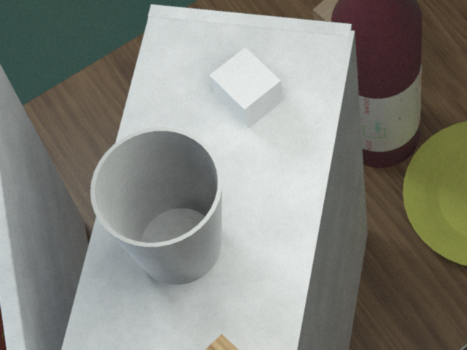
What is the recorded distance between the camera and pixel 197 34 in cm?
105.7

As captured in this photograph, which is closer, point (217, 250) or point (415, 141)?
point (217, 250)

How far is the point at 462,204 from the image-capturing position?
1396 millimetres

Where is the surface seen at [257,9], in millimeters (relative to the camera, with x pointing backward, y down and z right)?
(-1546, -200, 29)

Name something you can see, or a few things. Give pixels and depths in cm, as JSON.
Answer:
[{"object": "block", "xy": [246, 87], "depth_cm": 99.3}]

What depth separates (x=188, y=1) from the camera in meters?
2.437

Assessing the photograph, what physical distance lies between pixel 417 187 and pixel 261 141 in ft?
1.428

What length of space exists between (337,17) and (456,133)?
25.8 centimetres

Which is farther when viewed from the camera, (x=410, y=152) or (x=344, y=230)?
(x=410, y=152)

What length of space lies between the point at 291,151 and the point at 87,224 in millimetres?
498

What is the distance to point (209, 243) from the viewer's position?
909mm

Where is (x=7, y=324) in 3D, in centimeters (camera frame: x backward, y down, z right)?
(-96.1, 11.2, -16.9)

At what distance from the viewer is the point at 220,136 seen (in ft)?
3.318

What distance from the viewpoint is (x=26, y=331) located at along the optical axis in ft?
3.186

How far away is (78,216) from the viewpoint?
1407 millimetres

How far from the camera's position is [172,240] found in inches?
33.92

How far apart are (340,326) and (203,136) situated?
30.0 centimetres

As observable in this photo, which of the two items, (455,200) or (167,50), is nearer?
(167,50)
